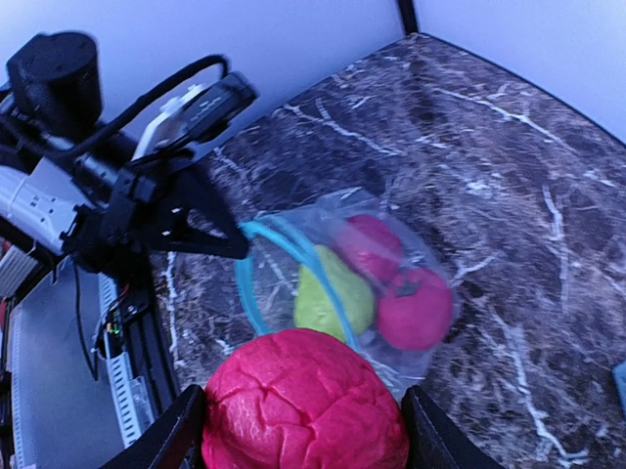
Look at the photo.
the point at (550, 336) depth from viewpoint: 0.27 m
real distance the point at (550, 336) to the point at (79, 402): 0.66 m
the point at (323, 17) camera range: 0.59 m
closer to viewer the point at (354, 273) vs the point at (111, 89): The point at (354, 273)
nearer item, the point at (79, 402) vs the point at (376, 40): The point at (79, 402)
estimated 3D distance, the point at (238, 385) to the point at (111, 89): 0.61 m
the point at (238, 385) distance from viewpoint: 0.08 m
